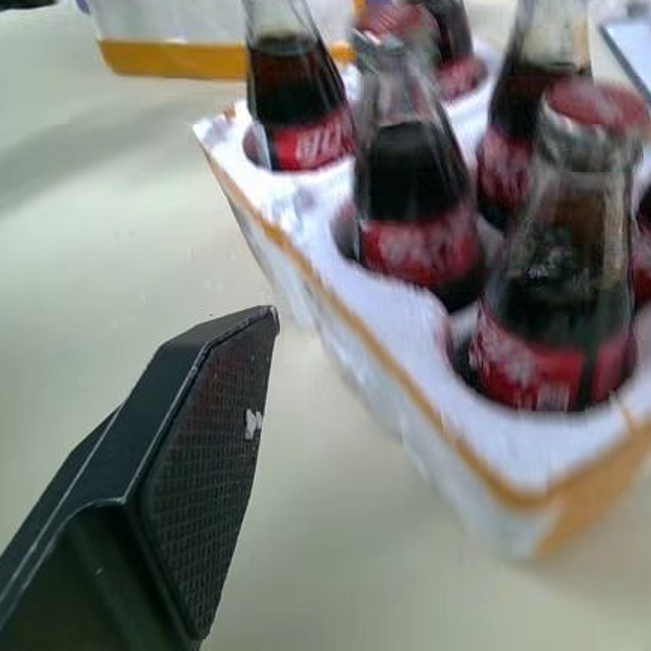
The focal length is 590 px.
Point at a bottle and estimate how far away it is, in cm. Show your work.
Location: (551, 343)
Edges: (537, 409), (623, 88)
Size in the image = sqrt((623 - 537)^2 + (409 - 88)^2) = 332 px
Real size: about 9.5 cm
Depth = focal length * real size / size in the image = 590 * 9.5 / 332 = 16.9 cm
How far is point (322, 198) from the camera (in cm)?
25.5
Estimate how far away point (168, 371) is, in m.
0.072
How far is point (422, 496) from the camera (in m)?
0.255
